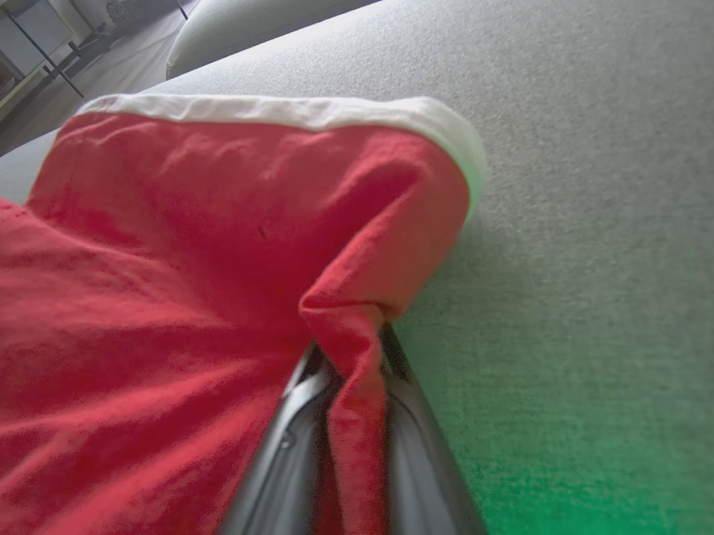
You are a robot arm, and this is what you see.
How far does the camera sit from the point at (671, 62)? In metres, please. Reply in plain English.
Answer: The distance from the camera to the point at (671, 62) is 0.129 m.
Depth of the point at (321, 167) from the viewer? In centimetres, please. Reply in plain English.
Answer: From where the picture was taken, the point at (321, 167) is about 10.1 cm away.
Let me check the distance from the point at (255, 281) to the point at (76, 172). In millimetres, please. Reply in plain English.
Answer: The point at (76, 172) lies at a distance from the point at (255, 281) of about 82 mm.
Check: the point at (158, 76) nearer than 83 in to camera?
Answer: Yep.
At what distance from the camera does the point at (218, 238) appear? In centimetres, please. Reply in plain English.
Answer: The point at (218, 238) sits 11.1 cm from the camera.
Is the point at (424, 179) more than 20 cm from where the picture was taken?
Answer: Nope.
